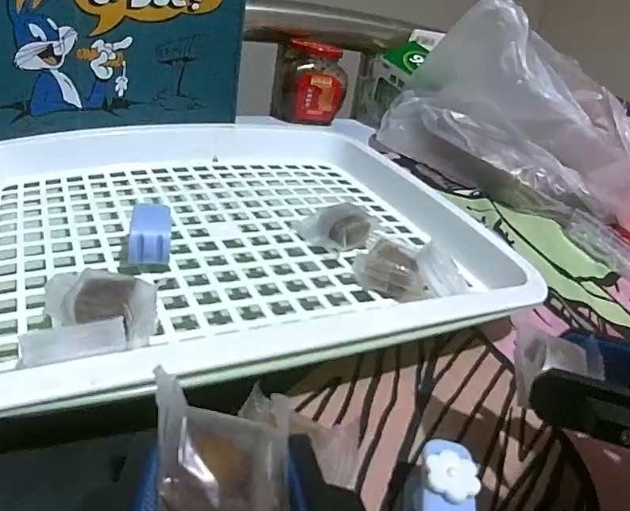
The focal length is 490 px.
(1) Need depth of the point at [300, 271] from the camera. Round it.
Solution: 10in.
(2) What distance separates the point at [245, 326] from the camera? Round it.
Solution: 8in.
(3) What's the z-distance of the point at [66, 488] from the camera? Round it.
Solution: 5in.
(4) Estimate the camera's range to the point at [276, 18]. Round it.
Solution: 22in.
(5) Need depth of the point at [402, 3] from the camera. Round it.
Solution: 72in.
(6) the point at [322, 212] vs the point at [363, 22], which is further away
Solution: The point at [363, 22].
